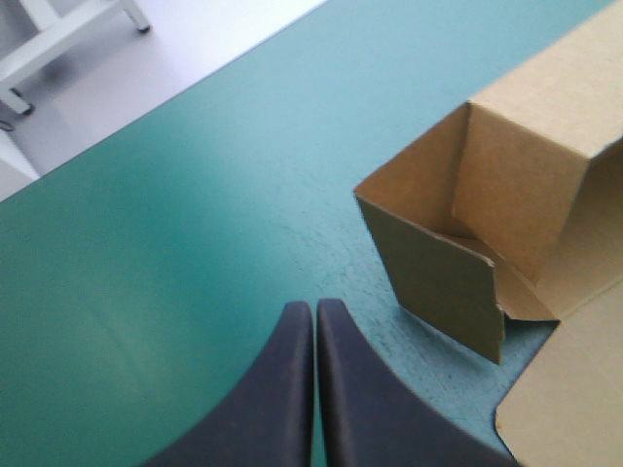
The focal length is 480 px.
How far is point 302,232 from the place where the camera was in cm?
53.1

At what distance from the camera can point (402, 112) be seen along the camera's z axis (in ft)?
1.87

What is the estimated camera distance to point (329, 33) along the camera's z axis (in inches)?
25.74

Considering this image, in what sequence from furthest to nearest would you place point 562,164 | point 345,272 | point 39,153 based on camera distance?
point 39,153, point 345,272, point 562,164

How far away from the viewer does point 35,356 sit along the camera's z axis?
0.54m

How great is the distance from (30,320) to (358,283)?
0.38 m

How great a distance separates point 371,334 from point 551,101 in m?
0.26

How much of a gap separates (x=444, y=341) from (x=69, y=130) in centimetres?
174.8

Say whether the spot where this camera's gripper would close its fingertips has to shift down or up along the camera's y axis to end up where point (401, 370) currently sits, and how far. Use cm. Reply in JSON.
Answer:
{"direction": "down", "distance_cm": 11.7}

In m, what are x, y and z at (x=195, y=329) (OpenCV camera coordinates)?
(-0.119, 0.127, 0.510)

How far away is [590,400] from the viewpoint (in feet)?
1.31

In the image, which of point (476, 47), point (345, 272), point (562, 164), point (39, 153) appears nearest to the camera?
point (562, 164)

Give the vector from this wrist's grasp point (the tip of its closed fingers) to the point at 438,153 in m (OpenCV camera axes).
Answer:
(0.102, -0.076, 0.264)

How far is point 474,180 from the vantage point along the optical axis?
415 millimetres

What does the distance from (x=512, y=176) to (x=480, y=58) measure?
262 millimetres

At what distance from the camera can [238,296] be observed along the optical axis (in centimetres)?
51.5

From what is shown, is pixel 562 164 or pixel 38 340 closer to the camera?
pixel 562 164

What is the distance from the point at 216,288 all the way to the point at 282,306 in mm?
79

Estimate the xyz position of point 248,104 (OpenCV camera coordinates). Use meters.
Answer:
(-0.077, -0.138, 0.631)

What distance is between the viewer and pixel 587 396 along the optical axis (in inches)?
15.86

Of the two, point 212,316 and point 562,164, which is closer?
point 562,164

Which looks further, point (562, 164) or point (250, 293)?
point (250, 293)

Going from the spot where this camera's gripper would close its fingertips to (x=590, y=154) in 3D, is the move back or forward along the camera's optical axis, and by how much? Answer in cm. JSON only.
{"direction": "forward", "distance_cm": 18.2}

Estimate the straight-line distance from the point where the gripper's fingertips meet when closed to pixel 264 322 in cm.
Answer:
38.8

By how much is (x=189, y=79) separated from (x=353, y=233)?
144.1 cm

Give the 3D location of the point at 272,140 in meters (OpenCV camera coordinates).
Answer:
(-0.044, -0.086, 0.597)

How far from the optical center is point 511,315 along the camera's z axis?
428 mm
